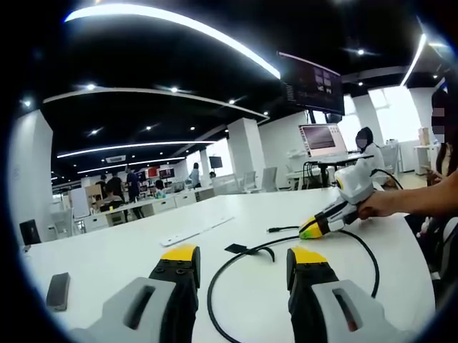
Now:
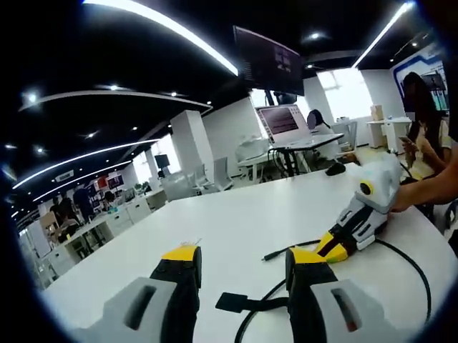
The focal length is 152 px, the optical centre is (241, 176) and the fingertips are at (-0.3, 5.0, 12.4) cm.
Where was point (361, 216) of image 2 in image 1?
[338, 208]
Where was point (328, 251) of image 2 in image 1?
[306, 227]
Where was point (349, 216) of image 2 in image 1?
[331, 207]
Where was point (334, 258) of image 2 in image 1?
[310, 234]
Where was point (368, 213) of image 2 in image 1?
[344, 205]
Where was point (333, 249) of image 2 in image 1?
[310, 226]
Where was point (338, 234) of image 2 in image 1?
[319, 217]
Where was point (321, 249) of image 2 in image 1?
[303, 227]
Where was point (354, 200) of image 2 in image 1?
[339, 197]
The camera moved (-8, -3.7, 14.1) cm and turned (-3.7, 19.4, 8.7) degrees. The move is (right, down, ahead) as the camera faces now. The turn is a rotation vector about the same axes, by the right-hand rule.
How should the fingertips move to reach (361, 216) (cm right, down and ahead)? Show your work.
Same point in image 1: (338, 208)
Lens distortion: too large to triangulate
Depth by eye ≈ 18.0 cm
Right of the camera ≈ 19.3 cm
Down from the camera ≈ 6.5 cm
Offset = (right, down, depth) − fingertips = (19.3, 6.5, 18.0) − (-0.3, 5.0, 12.4) = (19.6, 1.5, 5.6) cm
Would closing now pinch that exact spot? no
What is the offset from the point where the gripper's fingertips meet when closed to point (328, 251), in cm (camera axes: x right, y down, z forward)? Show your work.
Same point in image 1: (306, 227)
Lens distortion: too large to triangulate
Depth by eye ≈ 18.5 cm
Right of the camera ≈ 13.5 cm
Down from the camera ≈ 11.6 cm
Offset = (right, down, depth) − fingertips = (13.5, 11.6, 18.5) − (-0.3, 5.0, 12.4) = (13.8, 6.6, 6.1) cm
Would closing now pinch that exact spot? no
